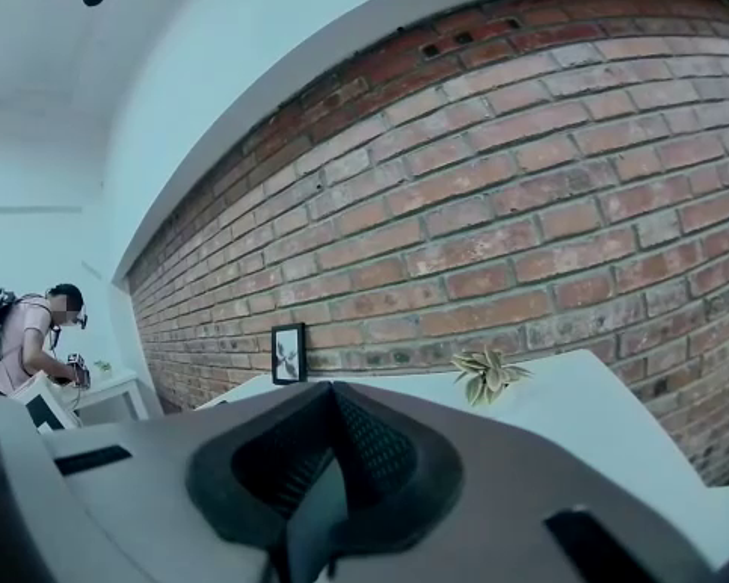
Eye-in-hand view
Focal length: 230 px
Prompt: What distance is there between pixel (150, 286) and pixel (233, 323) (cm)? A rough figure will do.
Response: I'd say 91 centimeters.

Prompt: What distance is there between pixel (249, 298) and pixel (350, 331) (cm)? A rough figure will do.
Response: I'd say 33 centimeters.

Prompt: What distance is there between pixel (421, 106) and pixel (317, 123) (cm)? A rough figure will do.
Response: I'd say 24 centimeters.

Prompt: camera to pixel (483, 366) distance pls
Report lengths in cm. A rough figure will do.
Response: The depth is 27 centimeters.

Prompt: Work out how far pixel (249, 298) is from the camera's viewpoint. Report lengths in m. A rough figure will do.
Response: 0.61 meters or so.

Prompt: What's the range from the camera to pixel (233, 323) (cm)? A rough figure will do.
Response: I'd estimate 67 centimeters.

